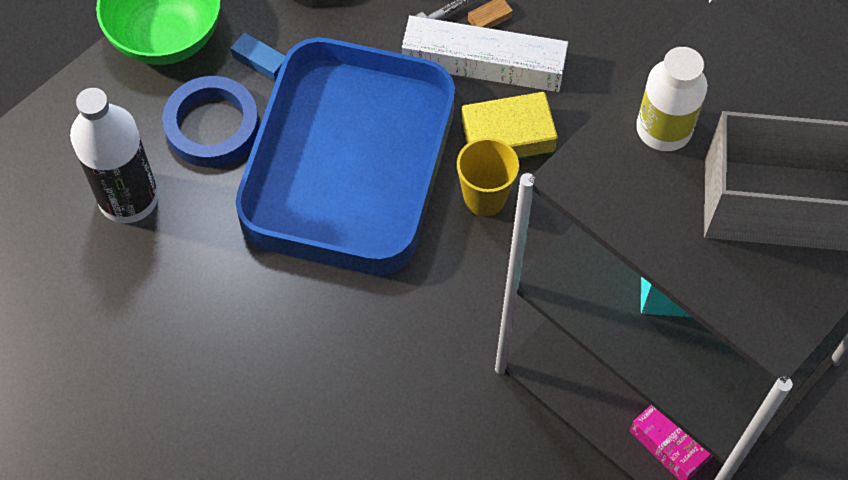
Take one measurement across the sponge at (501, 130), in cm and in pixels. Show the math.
True size ~ 10.0 cm
Endpoints: (465, 137), (553, 122)
Size in the image = sqrt((553 - 465)**2 + (137 - 122)**2) = 89 px
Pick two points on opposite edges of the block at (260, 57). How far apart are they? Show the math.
True size ~ 6.2 cm
Endpoints: (235, 42), (279, 68)
Size in the image = sqrt((279 - 235)**2 + (68 - 42)**2) = 51 px
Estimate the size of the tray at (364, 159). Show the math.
True size ~ 20.6 cm
Endpoints: (259, 130), (434, 179)
Size in the image = sqrt((434 - 259)**2 + (179 - 130)**2) = 182 px
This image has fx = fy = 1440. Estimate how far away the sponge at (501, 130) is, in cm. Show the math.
Depth = focal length * true size / size in the image = 1440 * 10.0 / 89 = 161.8 cm
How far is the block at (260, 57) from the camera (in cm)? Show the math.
Depth = focal length * true size / size in the image = 1440 * 6.2 / 51 = 175.1 cm
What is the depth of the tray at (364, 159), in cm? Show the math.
Depth = focal length * true size / size in the image = 1440 * 20.6 / 182 = 163.0 cm
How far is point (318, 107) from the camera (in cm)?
166.4
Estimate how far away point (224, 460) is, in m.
1.480
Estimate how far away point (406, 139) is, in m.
1.645
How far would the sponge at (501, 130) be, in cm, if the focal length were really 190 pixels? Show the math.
Depth = focal length * true size / size in the image = 190 * 10.0 / 89 = 21.3 cm
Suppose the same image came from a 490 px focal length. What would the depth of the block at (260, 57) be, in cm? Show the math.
Depth = focal length * true size / size in the image = 490 * 6.2 / 51 = 59.6 cm
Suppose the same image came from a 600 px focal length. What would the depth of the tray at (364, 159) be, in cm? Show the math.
Depth = focal length * true size / size in the image = 600 * 20.6 / 182 = 67.9 cm
